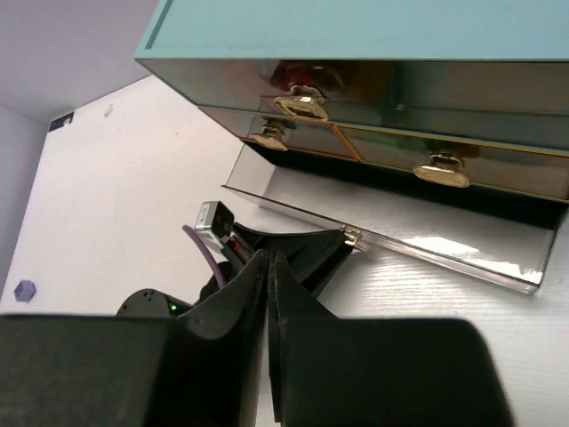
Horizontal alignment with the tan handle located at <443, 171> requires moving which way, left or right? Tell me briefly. For alignment with the tan handle located at <443, 171>, the direction of travel is right.
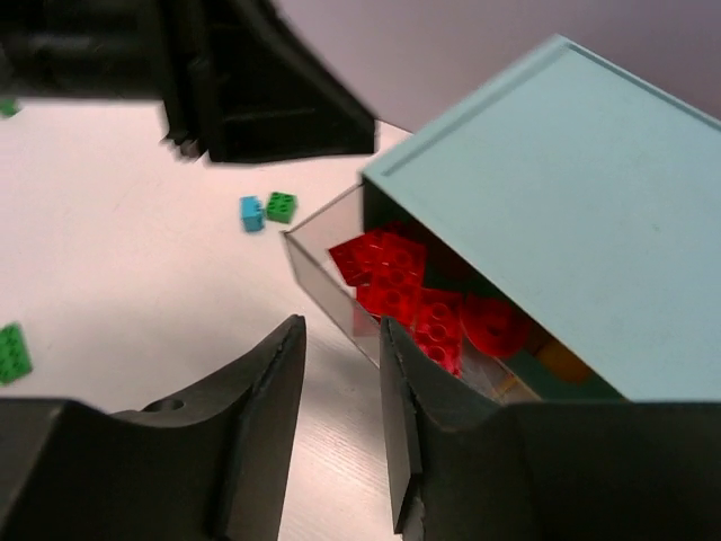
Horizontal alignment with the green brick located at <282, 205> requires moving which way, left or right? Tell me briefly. For alignment with the green brick located at <282, 205>, the direction of travel is left.
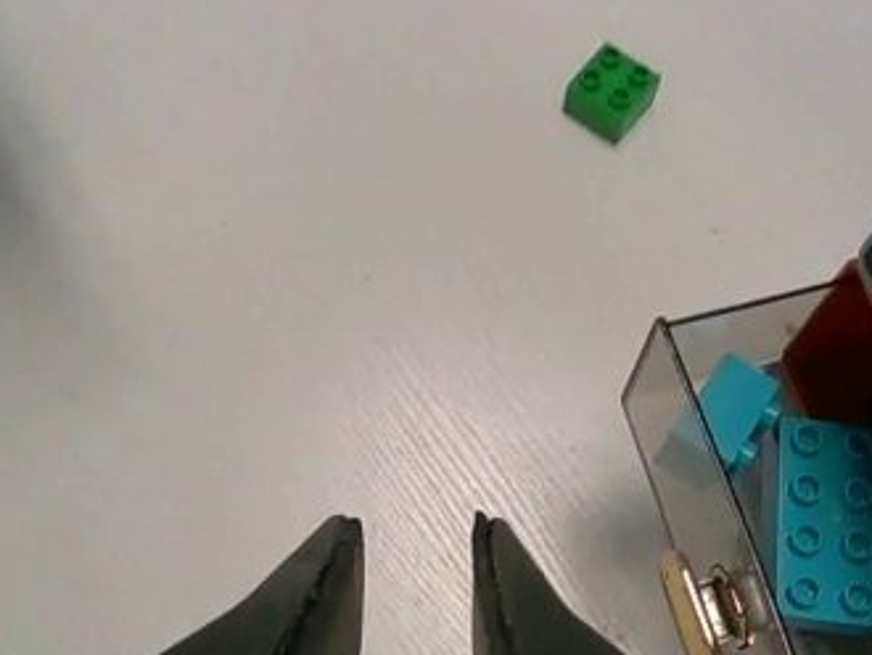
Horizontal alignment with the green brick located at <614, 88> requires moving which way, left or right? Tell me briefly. For alignment with the green brick located at <614, 88>, the direction of travel is right.
